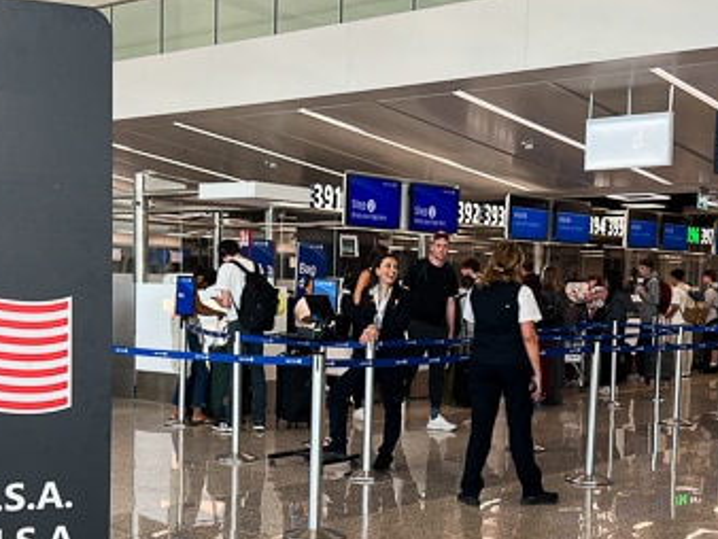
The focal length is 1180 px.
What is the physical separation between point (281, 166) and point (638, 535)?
551 inches

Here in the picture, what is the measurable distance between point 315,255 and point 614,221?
19.9ft

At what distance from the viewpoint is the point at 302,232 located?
856 inches

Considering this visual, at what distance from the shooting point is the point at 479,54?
468 inches

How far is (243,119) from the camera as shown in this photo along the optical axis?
15.4 metres

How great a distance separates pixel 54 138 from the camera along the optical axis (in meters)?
2.01

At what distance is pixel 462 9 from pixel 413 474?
518 centimetres

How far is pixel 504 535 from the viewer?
6778 mm

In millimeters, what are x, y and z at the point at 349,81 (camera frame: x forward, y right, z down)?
(13008, -107, -2030)

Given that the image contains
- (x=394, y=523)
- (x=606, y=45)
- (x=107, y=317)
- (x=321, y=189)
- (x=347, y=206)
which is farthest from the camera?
(x=321, y=189)

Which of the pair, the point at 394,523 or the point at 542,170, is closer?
the point at 394,523

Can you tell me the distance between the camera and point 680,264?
3143 centimetres

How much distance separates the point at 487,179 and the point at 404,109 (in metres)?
6.58

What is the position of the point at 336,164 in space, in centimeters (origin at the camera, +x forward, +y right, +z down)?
(1936, -37, -170)

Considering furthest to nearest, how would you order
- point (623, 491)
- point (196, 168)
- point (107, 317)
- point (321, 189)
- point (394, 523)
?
point (196, 168) → point (321, 189) → point (623, 491) → point (394, 523) → point (107, 317)

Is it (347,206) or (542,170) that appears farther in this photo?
(542,170)

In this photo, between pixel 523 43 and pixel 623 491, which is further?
pixel 523 43

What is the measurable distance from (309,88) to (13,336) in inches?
458

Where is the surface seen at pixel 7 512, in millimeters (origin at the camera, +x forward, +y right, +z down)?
(1929, -589, 407)

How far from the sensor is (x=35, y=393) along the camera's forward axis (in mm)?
1953

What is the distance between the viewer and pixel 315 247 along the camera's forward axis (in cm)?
2040

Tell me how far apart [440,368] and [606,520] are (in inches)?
226

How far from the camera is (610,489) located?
8536mm
